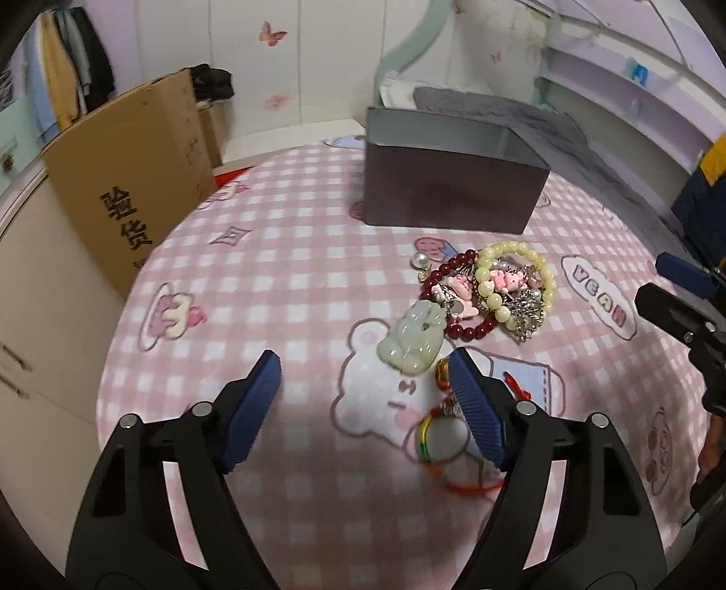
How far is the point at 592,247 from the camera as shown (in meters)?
0.21

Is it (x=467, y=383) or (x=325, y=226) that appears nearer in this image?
(x=467, y=383)

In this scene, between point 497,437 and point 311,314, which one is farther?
point 311,314

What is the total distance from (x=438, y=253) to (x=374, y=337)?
0.08 m

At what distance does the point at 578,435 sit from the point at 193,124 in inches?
38.31

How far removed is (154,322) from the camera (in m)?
0.15

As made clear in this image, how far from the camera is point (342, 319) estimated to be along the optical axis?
0.518ft

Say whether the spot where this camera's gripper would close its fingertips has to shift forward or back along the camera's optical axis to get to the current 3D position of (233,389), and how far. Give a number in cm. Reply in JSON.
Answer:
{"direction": "back", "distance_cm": 4.8}

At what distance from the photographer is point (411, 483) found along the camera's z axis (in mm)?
101

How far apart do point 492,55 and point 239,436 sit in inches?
72.15

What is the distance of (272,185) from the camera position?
9.67 inches

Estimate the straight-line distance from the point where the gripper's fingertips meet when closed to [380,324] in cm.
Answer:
2.9

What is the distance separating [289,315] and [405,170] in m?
0.12

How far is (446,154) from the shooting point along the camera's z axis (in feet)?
0.54

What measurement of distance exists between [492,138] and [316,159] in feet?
0.61

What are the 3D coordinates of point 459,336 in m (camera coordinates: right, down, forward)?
(0.053, 0.032, 0.150)

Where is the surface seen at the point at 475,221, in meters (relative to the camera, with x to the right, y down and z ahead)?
(0.087, -0.045, 0.207)

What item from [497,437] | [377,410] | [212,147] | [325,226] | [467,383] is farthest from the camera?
[212,147]

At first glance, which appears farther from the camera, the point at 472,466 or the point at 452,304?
the point at 452,304

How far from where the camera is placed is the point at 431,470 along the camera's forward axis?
105 millimetres

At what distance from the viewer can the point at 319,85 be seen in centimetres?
108.1

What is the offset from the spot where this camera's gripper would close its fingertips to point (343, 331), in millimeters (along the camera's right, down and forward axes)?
(-12, -6, 22)

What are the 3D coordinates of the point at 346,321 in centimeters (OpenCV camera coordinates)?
(-1.1, 2.3, 15.7)

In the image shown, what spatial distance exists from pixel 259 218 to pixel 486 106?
1.27m

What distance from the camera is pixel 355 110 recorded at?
123.5 centimetres

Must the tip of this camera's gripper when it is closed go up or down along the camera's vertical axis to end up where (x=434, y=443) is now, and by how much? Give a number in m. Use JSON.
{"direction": "down", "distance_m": 0.043}

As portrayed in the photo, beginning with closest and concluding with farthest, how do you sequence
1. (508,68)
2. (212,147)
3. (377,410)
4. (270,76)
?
(377,410), (212,147), (270,76), (508,68)
